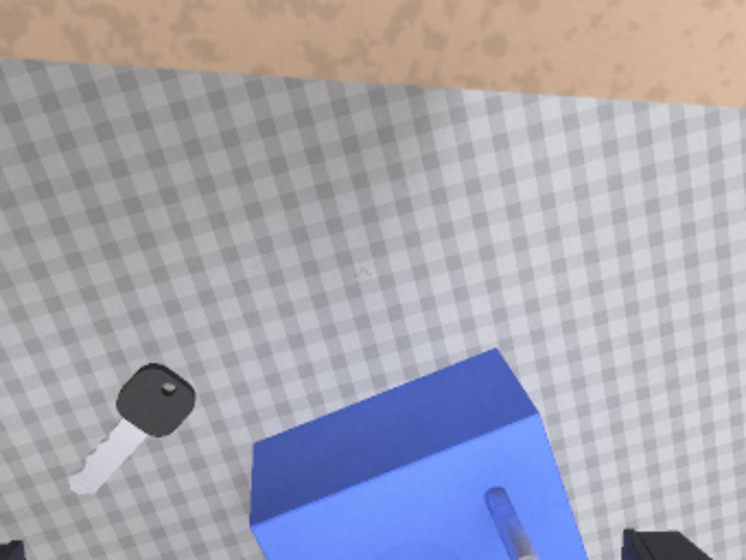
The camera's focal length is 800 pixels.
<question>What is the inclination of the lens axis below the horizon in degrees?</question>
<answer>71</answer>
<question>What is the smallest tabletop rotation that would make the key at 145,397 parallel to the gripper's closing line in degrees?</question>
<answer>46</answer>
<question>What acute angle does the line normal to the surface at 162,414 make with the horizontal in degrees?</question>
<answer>90</answer>
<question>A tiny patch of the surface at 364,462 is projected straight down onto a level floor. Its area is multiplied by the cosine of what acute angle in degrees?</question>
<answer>90</answer>
